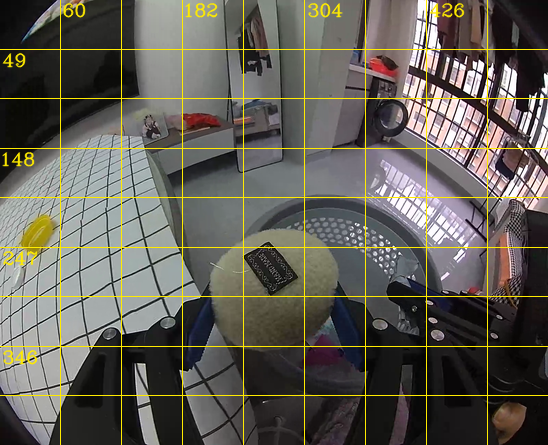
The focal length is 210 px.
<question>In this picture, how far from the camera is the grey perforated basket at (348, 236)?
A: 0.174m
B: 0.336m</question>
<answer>B</answer>
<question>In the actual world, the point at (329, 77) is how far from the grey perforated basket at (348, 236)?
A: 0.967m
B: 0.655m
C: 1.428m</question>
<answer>C</answer>
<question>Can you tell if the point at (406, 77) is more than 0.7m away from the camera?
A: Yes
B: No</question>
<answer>A</answer>
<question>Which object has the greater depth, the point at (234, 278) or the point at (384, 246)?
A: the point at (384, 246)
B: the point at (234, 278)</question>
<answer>A</answer>
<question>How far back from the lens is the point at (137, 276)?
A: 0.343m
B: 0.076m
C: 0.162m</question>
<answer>C</answer>
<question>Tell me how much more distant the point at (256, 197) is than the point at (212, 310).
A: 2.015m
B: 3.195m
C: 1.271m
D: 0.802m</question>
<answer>C</answer>
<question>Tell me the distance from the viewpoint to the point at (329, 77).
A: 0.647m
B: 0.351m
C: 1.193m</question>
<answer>C</answer>
